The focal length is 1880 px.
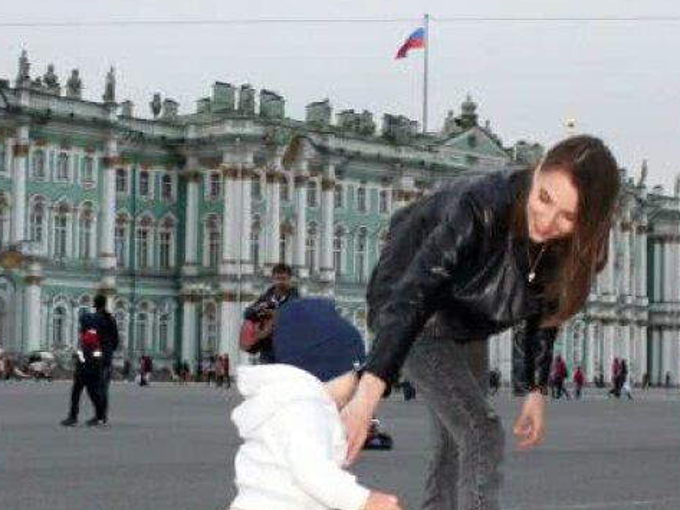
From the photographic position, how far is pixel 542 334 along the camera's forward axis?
6.23m

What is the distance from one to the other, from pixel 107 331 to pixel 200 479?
32.7ft

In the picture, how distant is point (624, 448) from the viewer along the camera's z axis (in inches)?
808

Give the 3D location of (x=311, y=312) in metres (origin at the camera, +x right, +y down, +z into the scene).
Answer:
(-0.08, 0.15, 4.95)

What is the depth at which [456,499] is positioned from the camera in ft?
19.4

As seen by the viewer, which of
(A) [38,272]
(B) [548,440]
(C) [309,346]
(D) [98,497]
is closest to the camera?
(C) [309,346]

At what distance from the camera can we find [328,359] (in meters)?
4.93

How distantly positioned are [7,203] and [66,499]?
2695 inches

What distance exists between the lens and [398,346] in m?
5.40

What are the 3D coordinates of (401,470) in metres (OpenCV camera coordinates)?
(0.51, 1.77, 15.45)

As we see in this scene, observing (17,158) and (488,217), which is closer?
(488,217)

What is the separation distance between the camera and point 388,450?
19.1 metres

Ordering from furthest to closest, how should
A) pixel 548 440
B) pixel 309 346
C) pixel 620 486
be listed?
pixel 548 440, pixel 620 486, pixel 309 346

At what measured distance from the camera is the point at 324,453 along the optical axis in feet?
15.4

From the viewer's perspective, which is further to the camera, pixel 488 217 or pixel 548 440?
pixel 548 440

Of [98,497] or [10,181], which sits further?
[10,181]

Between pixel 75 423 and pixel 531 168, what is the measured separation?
1858 centimetres

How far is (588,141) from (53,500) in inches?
259

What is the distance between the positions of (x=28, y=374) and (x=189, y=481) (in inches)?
2387

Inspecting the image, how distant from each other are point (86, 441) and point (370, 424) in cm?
1437

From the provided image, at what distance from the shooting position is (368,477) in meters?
14.4

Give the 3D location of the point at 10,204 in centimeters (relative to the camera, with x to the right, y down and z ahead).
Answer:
(-1382, -211, 7895)

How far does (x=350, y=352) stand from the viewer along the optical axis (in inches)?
196
